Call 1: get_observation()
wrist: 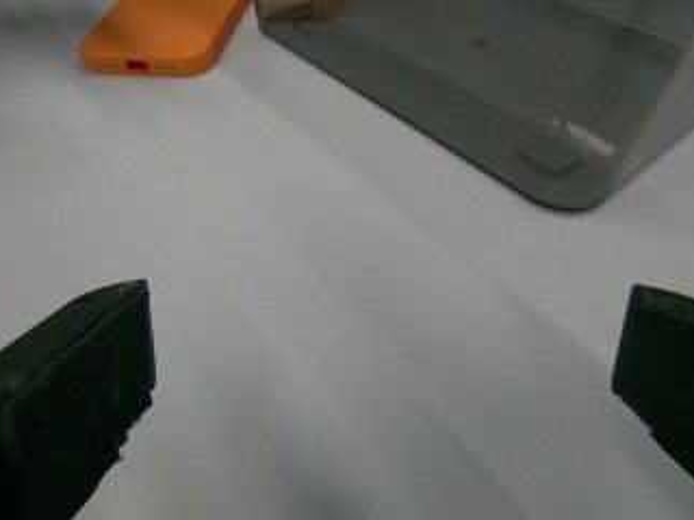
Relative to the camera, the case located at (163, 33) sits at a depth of 26.1 centimeters.
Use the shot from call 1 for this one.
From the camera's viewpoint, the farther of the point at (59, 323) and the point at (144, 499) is the point at (144, 499).
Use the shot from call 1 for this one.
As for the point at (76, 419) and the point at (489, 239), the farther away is the point at (489, 239).
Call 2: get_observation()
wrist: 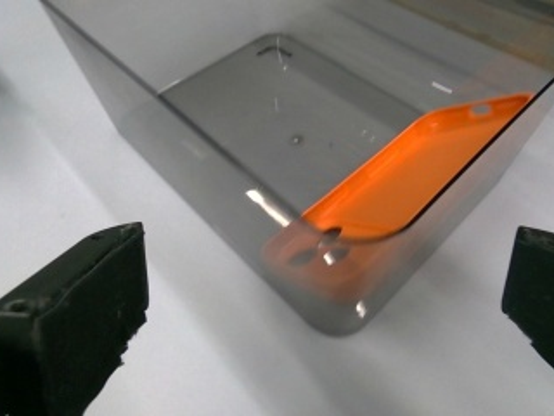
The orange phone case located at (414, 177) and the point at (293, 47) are 16.2 centimeters apart.
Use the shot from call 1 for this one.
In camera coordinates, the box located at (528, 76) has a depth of 24.2 centimeters.
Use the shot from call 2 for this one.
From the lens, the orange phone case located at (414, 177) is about 22.7 centimeters away.
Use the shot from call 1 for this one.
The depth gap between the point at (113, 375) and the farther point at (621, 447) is 5.4 centimeters.
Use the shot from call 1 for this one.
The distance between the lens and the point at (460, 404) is 13.7 centimeters.
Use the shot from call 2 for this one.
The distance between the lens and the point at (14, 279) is 21.3 centimeters.
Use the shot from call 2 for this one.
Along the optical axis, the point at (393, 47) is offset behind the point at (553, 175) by 7.9 centimeters.
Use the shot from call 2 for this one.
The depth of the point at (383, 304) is 18.8 centimeters.
